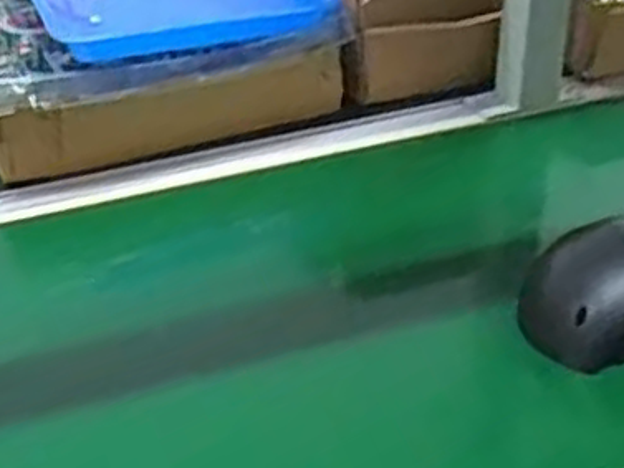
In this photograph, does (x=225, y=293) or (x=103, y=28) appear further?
(x=225, y=293)

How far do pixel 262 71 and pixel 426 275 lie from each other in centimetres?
27.2

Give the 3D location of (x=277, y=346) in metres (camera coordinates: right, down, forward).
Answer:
(-0.036, 0.113, 1.043)

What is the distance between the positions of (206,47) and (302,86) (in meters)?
0.095

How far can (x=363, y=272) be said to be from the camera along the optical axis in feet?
3.360

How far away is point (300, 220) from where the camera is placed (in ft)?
3.318

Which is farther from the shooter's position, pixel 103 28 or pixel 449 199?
pixel 449 199

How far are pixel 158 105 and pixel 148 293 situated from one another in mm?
241

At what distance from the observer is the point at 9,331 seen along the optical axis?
0.991 metres

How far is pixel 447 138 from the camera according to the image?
0.979 m

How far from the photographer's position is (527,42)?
92.7cm

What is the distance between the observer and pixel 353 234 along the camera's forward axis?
1.016 m

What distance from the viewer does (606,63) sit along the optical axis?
3.258ft

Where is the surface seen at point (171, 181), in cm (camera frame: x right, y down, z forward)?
(-13.1, -4.9, 95.2)

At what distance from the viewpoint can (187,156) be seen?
943 mm

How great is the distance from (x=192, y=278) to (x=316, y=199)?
14.5 cm

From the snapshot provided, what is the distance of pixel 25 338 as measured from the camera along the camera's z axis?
100.1cm

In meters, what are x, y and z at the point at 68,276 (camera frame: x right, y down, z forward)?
(-0.238, 0.042, 0.991)

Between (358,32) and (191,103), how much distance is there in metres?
0.165

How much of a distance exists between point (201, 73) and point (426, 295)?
326mm
